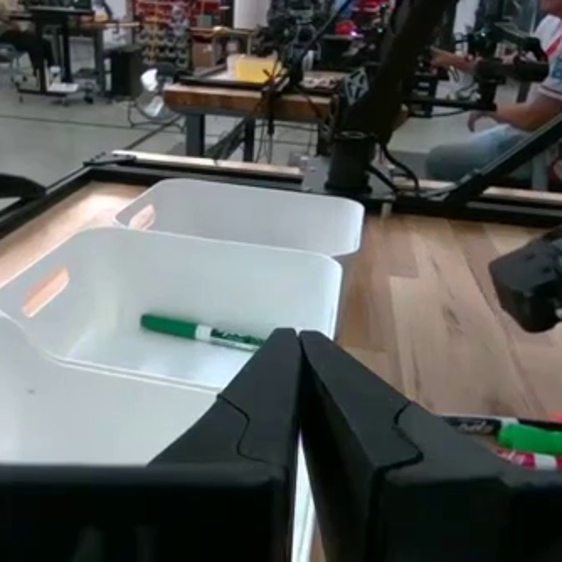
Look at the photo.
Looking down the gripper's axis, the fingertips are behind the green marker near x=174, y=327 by 280 mm.
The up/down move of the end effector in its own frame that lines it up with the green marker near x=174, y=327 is 133 mm down.
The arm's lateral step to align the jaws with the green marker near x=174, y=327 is 75 mm to the left.
